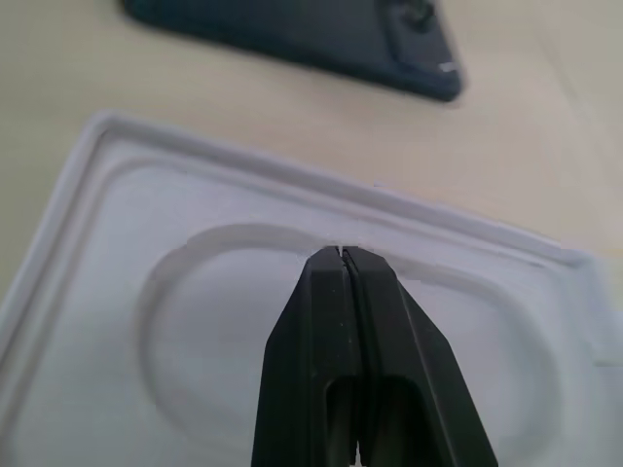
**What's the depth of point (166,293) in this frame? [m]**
Approximately 0.105 metres.

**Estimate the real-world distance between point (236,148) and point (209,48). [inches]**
Approximately 2.4 inches.

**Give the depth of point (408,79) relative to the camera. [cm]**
Approximately 19.0 centimetres.

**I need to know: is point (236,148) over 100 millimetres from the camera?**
Yes.

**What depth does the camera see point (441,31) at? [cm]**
Approximately 21.8 centimetres.

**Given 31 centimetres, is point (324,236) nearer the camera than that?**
Yes.

